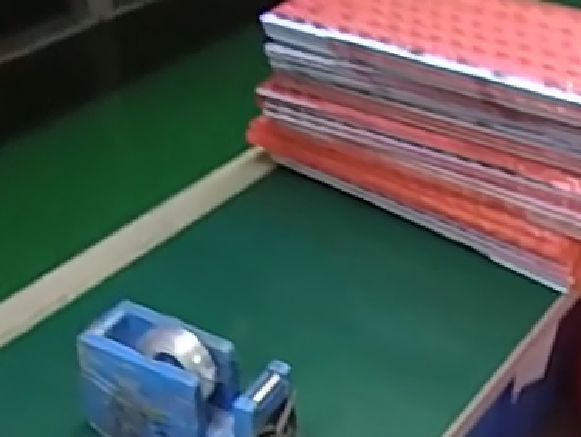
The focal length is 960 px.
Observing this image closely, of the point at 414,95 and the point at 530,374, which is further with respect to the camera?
the point at 530,374

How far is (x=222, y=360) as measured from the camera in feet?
1.865

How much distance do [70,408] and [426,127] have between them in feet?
1.152

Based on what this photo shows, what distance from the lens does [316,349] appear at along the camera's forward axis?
0.687m

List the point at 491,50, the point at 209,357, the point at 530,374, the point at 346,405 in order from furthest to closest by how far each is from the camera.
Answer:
the point at 530,374, the point at 491,50, the point at 346,405, the point at 209,357

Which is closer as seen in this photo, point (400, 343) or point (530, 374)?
point (400, 343)

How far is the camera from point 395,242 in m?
0.795

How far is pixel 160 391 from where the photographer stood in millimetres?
568

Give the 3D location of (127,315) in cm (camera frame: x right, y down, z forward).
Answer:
(-10.2, 6.1, 60.3)

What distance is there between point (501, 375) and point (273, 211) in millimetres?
271

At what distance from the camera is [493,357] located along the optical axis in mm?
693

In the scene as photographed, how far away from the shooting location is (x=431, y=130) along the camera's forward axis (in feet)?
2.512

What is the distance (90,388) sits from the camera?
58.5 centimetres

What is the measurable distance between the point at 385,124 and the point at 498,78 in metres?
0.125

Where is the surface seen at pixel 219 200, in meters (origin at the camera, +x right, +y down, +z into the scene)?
(-0.064, -0.016, 0.865)

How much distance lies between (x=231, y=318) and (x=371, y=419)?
0.422 ft

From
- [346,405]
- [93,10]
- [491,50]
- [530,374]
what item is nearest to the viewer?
[346,405]

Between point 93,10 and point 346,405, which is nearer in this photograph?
point 346,405

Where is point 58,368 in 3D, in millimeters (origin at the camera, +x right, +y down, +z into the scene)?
(-174, 112, 716)

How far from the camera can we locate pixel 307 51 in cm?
79.3

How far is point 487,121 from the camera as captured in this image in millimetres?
721

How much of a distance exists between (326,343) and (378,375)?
0.151 ft

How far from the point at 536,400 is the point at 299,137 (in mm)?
779
